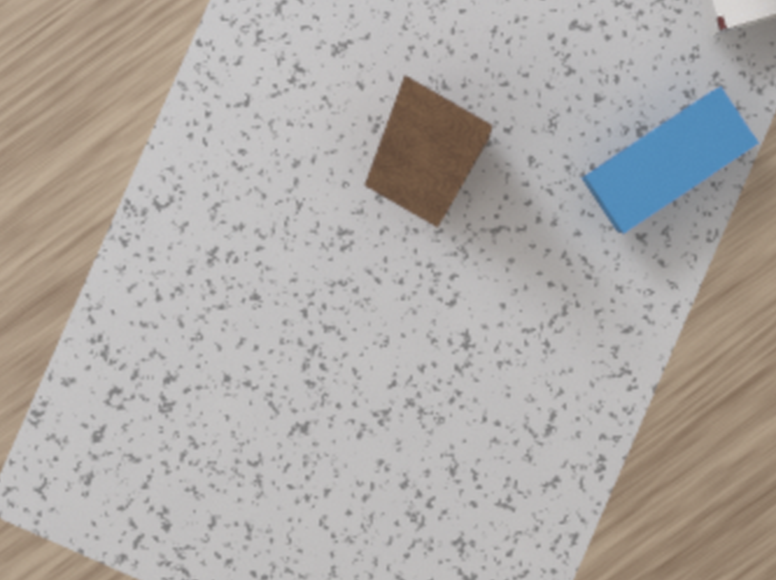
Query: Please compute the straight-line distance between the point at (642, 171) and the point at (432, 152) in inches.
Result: 4.9
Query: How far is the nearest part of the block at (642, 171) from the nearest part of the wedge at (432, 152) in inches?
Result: 2.3
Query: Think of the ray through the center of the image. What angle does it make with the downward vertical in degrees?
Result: 6
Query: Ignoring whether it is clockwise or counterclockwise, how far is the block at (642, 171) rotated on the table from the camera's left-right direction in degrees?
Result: 34
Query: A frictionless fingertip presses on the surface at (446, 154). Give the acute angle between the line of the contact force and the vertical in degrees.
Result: 64
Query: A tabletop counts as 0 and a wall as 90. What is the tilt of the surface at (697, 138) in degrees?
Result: 0
